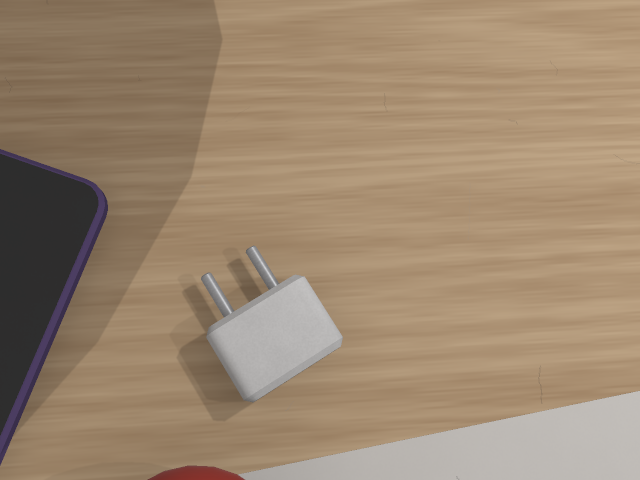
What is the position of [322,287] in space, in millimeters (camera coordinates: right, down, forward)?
(1, 18, 271)

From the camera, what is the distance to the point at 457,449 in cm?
26.1

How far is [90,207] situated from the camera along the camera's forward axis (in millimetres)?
264

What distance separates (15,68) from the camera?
0.927 ft

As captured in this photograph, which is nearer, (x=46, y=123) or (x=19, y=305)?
(x=19, y=305)

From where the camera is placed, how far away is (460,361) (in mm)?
269

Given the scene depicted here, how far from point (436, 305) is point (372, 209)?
0.044 metres

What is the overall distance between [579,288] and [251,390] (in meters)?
0.132

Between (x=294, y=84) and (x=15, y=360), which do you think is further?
(x=294, y=84)

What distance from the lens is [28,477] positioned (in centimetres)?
25.1

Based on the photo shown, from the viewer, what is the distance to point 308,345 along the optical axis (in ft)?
0.817

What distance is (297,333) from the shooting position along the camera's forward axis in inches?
9.83

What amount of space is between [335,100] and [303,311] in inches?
3.54

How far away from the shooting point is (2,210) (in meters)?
0.262

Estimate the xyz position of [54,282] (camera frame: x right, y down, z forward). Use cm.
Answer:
(-9.5, 1.5, 25.7)

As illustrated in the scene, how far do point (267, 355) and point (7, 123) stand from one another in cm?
13.7

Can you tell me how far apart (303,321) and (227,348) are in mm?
28

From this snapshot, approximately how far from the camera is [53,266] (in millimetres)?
258

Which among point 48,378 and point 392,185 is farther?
point 392,185

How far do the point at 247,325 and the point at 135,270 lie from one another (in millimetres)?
51

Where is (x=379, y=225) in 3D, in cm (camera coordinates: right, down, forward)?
(2.3, -0.6, 27.8)
